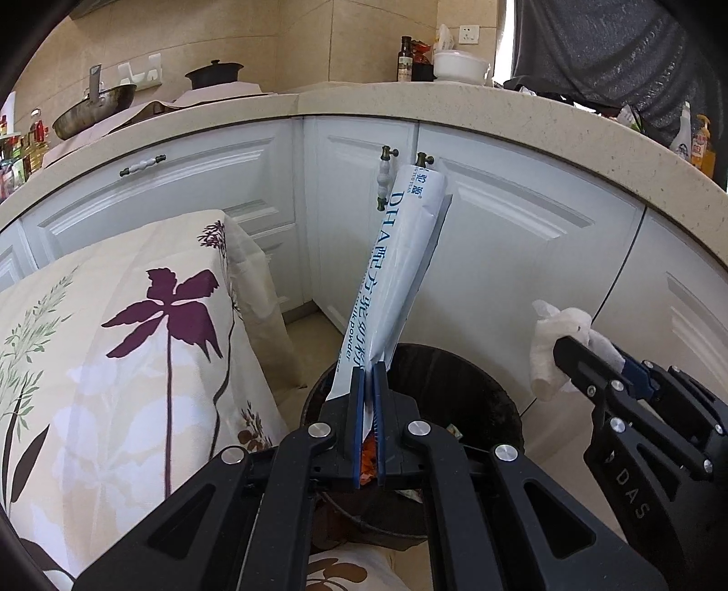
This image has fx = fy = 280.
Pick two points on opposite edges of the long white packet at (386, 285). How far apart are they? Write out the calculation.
Real size ~ 2.5 cm
Opposite edges: (363, 278), (414, 295)
Size in the image = sqrt((414 - 363)**2 + (295 - 278)**2) = 54 px
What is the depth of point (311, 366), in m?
0.840
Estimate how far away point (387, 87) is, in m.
0.339
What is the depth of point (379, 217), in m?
0.527
